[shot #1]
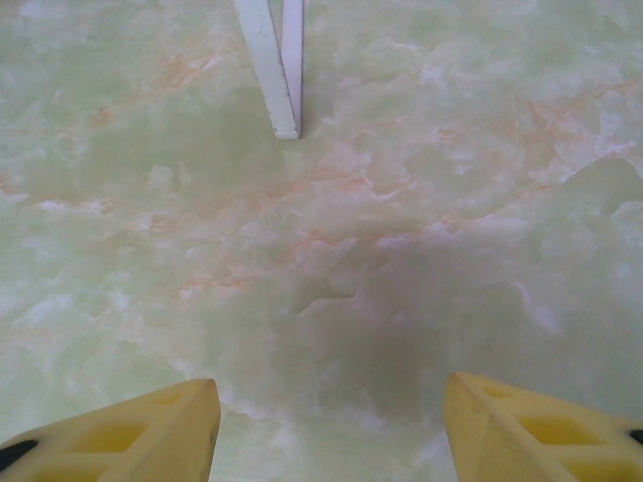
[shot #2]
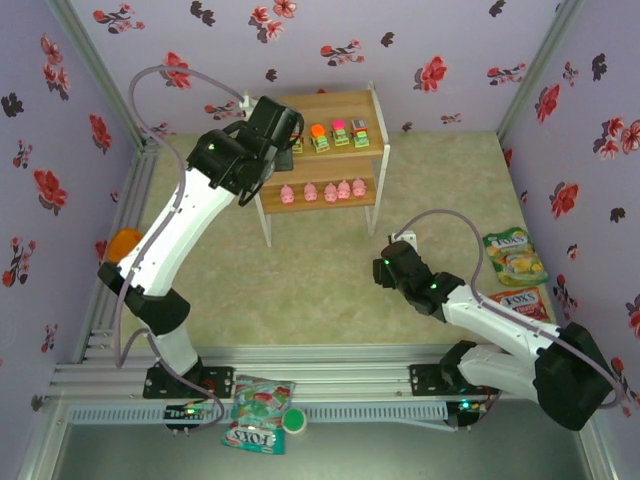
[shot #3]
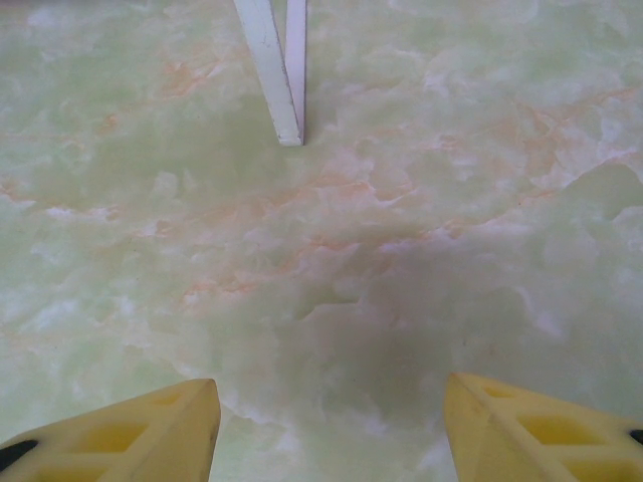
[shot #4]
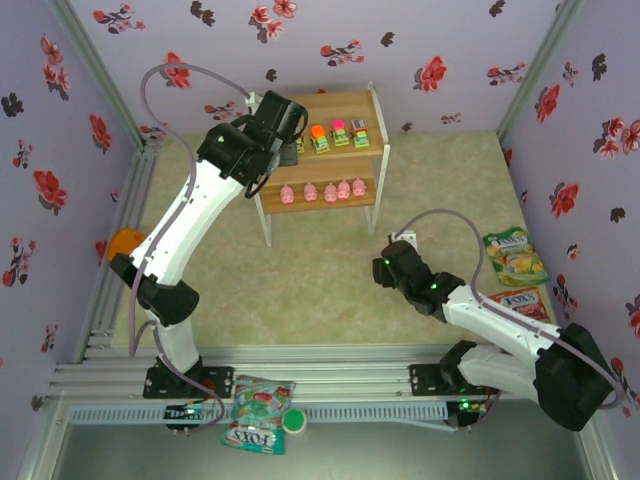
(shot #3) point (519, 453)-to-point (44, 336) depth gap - 4.9 inches.
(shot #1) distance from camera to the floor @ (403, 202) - 7.6 inches.
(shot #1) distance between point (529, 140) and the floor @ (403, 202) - 3.0 inches.
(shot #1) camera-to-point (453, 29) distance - 8.9 inches.
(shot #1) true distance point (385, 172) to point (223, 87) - 4.2 inches.
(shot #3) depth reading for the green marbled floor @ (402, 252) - 7.4 inches.
